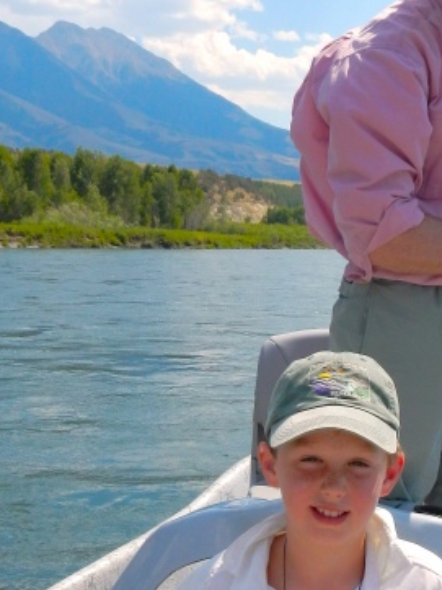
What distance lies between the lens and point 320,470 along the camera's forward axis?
1.79m

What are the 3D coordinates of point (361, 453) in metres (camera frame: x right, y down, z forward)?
(0.23, 0.26, 1.80)

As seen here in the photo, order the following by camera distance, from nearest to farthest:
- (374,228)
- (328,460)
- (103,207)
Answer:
(328,460) < (374,228) < (103,207)

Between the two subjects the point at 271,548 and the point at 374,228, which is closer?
the point at 271,548

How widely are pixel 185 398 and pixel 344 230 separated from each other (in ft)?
39.4

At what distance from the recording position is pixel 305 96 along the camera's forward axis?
2.75m

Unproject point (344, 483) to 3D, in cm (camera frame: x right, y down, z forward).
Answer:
(20, 30, 178)

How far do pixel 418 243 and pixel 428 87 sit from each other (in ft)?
1.22

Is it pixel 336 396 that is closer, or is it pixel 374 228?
pixel 336 396

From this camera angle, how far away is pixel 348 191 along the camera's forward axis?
101 inches

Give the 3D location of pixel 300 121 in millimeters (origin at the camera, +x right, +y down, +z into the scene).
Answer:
(198, -423, 2774)

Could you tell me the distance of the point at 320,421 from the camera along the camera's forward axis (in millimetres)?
1751

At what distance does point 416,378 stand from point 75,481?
312 inches

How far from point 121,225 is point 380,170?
77626 millimetres

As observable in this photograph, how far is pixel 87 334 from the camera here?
20.5m

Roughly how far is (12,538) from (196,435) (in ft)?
13.0

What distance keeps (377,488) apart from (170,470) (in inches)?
356

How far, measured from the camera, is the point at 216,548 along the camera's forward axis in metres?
2.50

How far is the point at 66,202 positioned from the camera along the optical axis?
79756 millimetres

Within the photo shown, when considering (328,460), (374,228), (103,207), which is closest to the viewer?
(328,460)

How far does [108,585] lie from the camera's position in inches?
148

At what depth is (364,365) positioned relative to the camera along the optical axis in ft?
6.20

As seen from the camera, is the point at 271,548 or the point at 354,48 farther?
the point at 354,48
